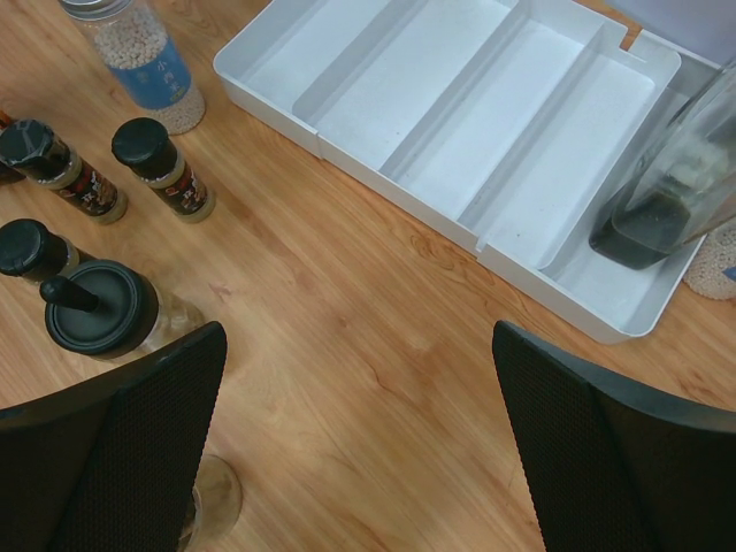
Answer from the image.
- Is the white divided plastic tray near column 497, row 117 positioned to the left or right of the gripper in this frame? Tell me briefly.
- From what I can see, right.
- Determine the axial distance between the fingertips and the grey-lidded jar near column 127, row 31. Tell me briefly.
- About 27.6 cm, forward only.
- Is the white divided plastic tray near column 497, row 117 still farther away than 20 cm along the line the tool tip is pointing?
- yes
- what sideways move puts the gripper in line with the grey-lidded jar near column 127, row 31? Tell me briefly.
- It's 17.9 cm to the left.
